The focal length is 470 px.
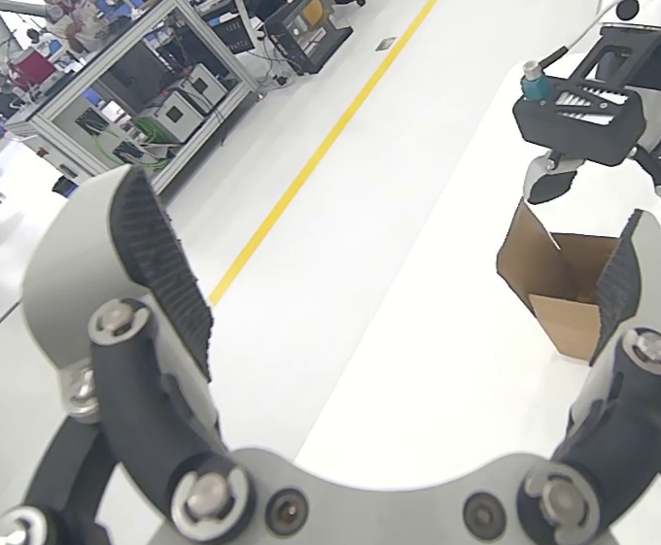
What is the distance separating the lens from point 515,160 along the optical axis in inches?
26.39

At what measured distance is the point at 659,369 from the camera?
0.076 m

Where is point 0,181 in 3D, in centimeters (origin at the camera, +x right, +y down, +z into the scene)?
(-478.2, -131.5, 697.0)

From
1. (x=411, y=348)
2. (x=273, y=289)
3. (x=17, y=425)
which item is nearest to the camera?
(x=411, y=348)

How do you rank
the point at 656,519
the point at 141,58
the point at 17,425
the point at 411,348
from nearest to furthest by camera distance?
1. the point at 656,519
2. the point at 411,348
3. the point at 17,425
4. the point at 141,58

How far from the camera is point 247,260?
7.357ft

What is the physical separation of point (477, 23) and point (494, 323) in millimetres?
2258

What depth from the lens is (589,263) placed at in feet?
1.498

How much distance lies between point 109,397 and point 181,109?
332.3cm

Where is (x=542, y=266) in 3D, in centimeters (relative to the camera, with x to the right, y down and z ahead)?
(20.9, -0.4, 44.4)

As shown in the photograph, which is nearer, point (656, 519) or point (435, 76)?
point (656, 519)

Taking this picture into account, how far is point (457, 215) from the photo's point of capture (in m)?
0.688

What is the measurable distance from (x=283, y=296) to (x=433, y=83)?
1254 millimetres

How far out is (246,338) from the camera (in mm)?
1933

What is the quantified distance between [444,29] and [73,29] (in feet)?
8.415

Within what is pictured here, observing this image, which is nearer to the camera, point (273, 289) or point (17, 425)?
point (273, 289)

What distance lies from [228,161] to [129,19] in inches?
46.50

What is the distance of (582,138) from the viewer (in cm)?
23.8

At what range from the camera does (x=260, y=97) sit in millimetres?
3392

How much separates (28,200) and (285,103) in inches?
162.97

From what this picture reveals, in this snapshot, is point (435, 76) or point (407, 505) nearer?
point (407, 505)

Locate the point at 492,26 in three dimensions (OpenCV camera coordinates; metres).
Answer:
(0.822, -1.249, 2.138)

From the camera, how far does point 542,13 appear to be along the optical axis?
196.4cm
